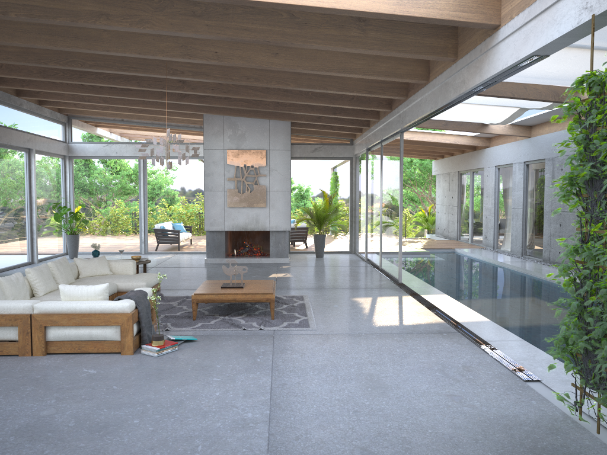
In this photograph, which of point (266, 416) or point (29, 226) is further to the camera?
point (29, 226)

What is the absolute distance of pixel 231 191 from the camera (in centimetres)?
1234

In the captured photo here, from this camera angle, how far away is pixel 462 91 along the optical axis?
586 centimetres

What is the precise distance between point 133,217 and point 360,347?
10495 mm

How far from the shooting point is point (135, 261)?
8786 millimetres

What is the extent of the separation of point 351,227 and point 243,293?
8.34 metres

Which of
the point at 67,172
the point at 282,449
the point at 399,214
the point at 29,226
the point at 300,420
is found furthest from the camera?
the point at 67,172

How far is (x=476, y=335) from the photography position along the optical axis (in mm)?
5915

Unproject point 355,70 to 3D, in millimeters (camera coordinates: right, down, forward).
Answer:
(707, -2122, 7089)

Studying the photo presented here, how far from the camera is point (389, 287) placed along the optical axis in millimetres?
9131

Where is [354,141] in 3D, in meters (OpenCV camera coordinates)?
(1.39, -2.32, 14.22)

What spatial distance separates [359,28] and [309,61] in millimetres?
1282

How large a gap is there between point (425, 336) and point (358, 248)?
8.24 m

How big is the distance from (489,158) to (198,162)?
28.3ft

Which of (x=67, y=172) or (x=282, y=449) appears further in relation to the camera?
(x=67, y=172)

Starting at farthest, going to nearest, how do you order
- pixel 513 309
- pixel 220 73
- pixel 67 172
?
pixel 67 172 → pixel 220 73 → pixel 513 309

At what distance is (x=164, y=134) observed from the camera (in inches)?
565

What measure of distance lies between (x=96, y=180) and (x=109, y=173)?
1.36ft

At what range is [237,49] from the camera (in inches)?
276

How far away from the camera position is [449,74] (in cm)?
625

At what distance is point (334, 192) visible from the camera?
1465 centimetres

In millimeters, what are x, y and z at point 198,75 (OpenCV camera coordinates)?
(-1632, -2358, 8151)

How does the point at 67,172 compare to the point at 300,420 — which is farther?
the point at 67,172
